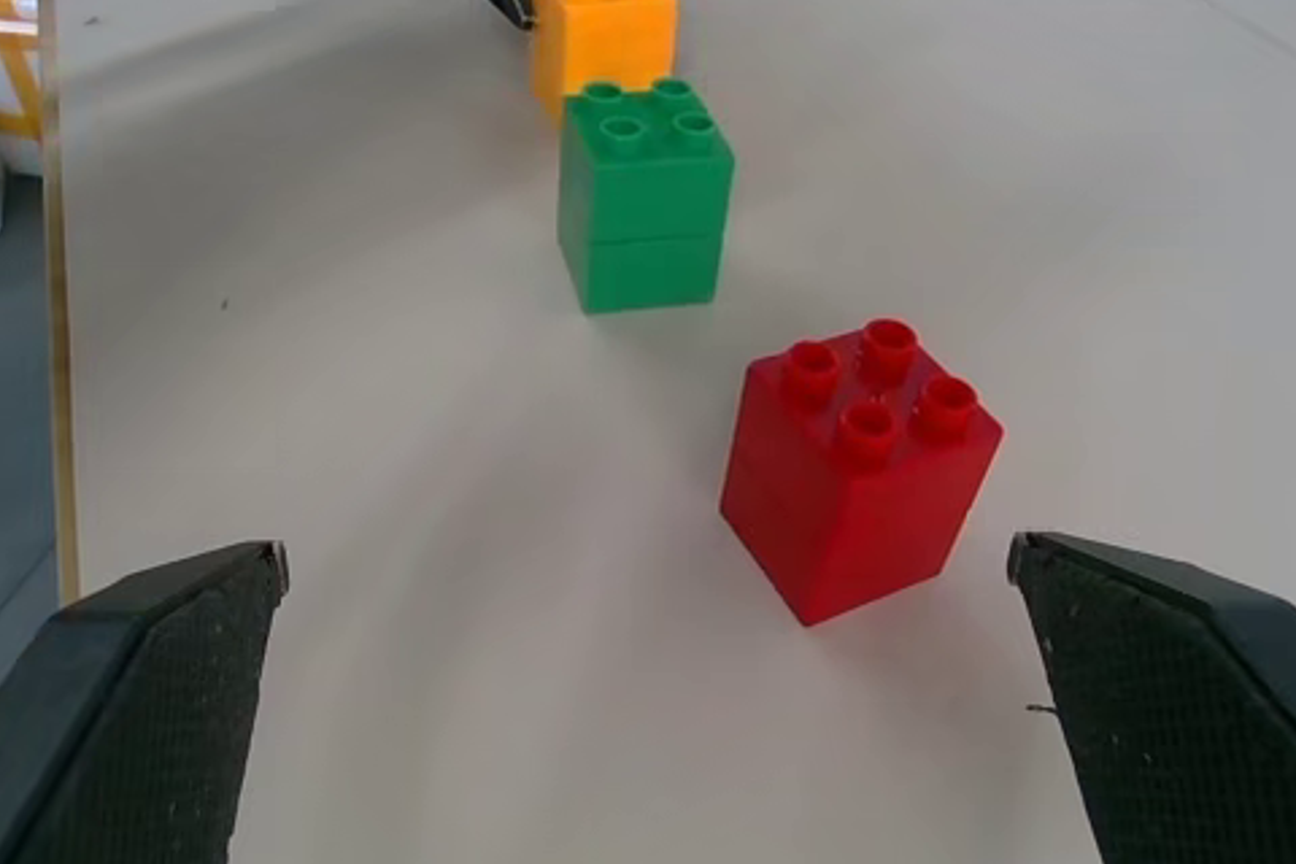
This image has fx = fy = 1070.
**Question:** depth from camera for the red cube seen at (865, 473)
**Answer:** It's 0.169 meters away.

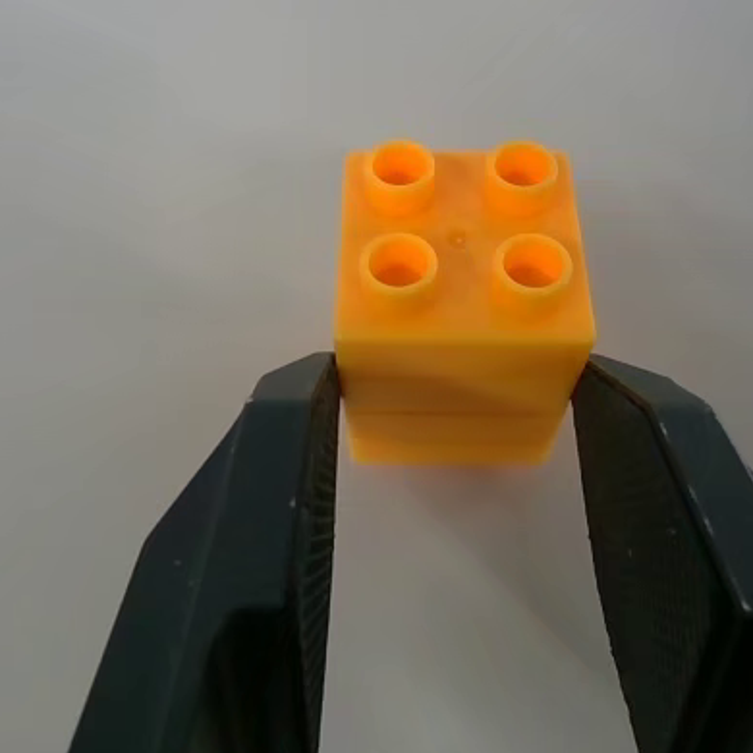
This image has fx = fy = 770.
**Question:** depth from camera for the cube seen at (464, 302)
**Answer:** It's 0.093 meters away.

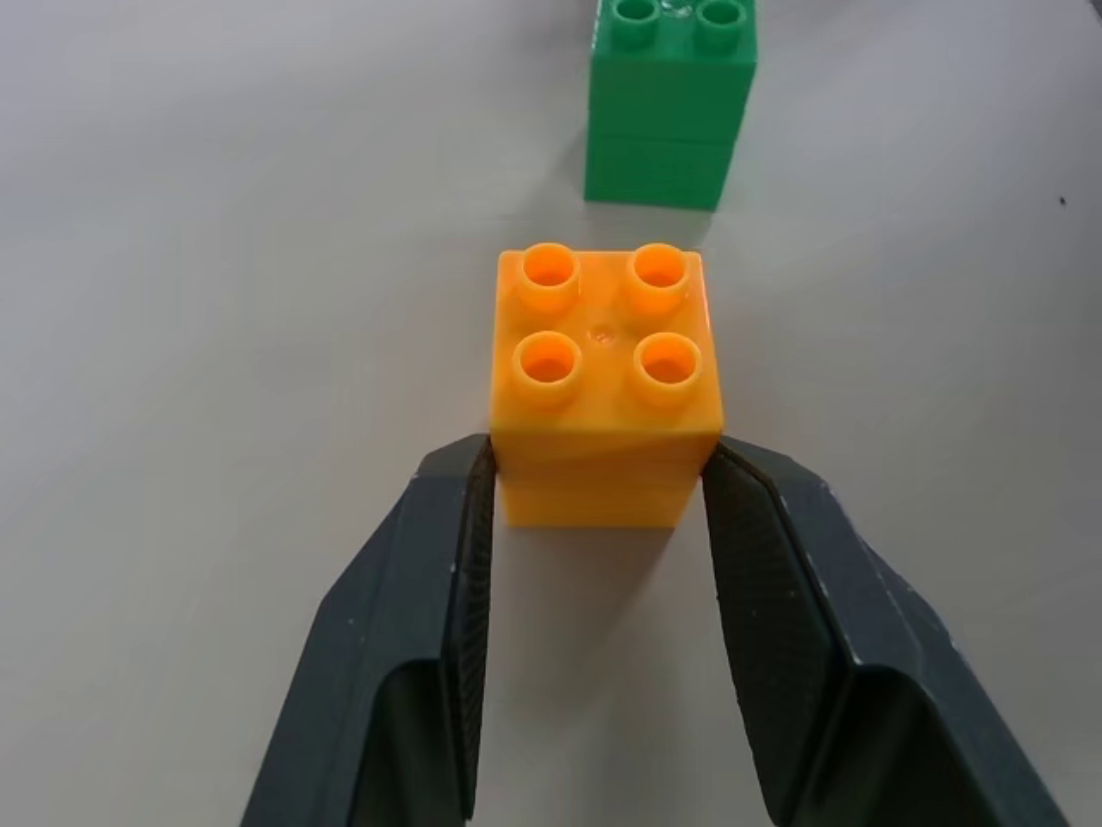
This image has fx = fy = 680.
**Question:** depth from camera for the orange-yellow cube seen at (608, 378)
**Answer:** It's 0.094 meters away.

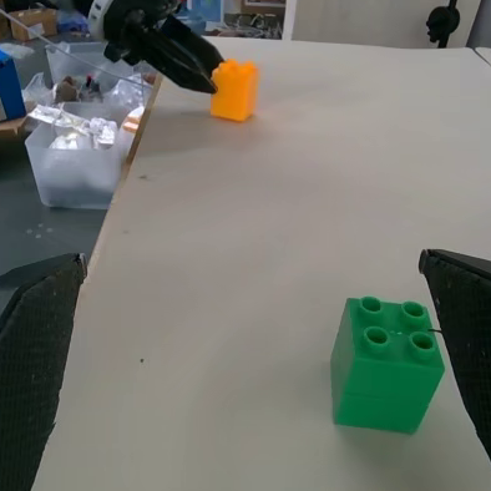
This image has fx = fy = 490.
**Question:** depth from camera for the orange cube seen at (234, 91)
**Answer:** It's 0.407 meters away.

